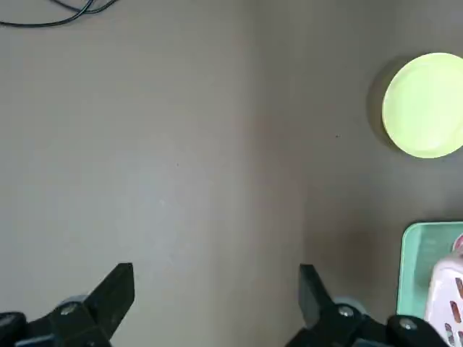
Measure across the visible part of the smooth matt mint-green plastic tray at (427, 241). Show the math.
Real size ≈ 19.9 cm
Edge pixels: (397, 310), (438, 222)
Apparent size = √((438 − 397)² + (310 − 222)²) = 97 px
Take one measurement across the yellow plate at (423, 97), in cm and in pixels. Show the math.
Real size ≈ 18.2 cm
Edge pixels: (422, 56), (422, 157)
Apparent size = 157 − 56 = 101 px
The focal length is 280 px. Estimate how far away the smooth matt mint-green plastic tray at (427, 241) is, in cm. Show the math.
Depth = focal length × real size / apparent size = 280 × 19.9 / 97 = 57.4 cm
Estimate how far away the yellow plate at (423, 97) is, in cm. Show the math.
Depth = focal length × real size / apparent size = 280 × 18.2 / 101 = 50.5 cm
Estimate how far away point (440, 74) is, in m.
0.506
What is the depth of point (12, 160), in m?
0.518
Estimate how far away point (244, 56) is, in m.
0.501
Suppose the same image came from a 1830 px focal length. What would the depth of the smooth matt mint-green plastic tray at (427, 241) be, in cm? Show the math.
Depth = focal length × real size / apparent size = 1830 × 19.9 / 97 = 375.4 cm
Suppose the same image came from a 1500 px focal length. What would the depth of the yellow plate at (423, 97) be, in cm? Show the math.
Depth = focal length × real size / apparent size = 1500 × 18.2 / 101 = 270.3 cm
